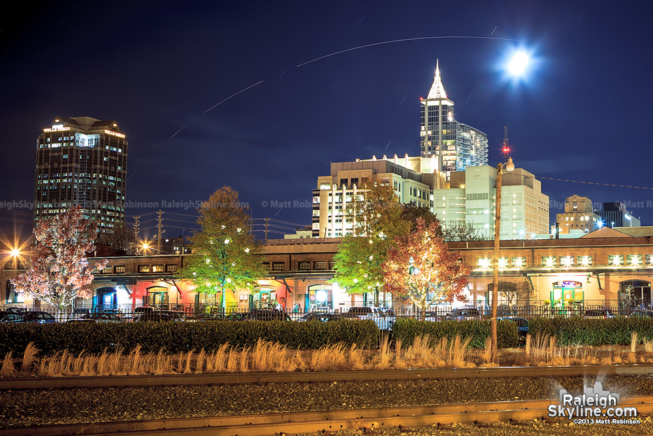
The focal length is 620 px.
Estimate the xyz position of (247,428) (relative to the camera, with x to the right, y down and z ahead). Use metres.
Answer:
(-1.46, 3.89, 11.43)

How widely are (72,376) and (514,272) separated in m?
47.1

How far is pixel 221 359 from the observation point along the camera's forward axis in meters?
19.2

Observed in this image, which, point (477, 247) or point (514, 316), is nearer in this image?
point (514, 316)

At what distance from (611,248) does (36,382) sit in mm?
52733

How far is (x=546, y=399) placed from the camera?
48.2 ft

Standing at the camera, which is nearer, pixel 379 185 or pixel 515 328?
pixel 515 328

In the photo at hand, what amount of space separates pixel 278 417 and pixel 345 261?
34718 millimetres

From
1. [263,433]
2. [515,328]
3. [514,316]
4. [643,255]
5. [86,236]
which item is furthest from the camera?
[643,255]

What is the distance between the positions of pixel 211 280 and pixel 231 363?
93.0 ft

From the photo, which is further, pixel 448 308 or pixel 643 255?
pixel 643 255

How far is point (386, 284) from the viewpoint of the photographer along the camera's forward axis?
35.8 m

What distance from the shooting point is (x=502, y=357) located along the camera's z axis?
2297 cm

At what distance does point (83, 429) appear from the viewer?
11266 mm

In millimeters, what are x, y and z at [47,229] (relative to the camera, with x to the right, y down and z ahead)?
(-20382, 858, 45062)

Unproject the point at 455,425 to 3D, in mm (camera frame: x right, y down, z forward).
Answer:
(2576, 4135, 12328)

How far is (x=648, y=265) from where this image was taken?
180 feet

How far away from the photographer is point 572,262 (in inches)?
2245

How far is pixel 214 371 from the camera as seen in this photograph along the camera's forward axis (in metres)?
18.7

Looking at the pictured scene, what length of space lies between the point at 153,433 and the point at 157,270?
56931mm

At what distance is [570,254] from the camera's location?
5716 centimetres

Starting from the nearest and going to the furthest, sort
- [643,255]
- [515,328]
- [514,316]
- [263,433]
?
[263,433] < [515,328] < [514,316] < [643,255]

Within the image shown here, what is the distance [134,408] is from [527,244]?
50939 millimetres
